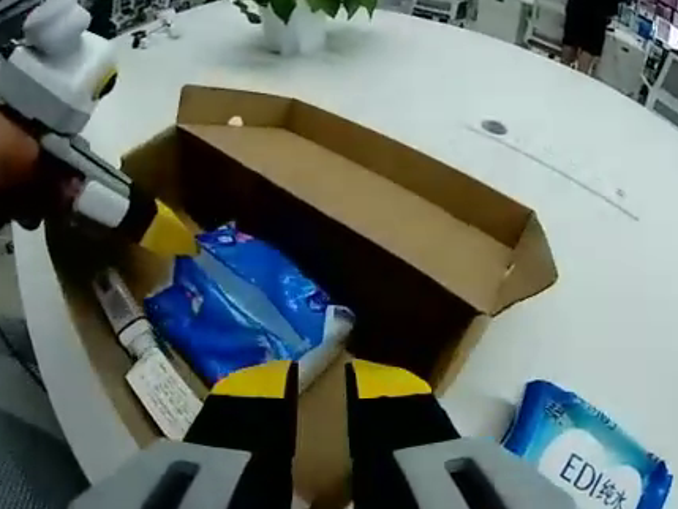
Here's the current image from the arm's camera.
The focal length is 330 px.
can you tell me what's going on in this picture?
two yellow-tipped grippers are at an open cardboard box holding a blue packet and a slim white item, on a white table with another blue packet and a potted plant.
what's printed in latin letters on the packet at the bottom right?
it has the letters "EDI" printed on it in dark blue.
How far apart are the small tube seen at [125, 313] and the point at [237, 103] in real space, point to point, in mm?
236 millimeters
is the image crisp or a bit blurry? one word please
blurry
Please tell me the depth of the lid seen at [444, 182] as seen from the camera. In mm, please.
294 millimeters
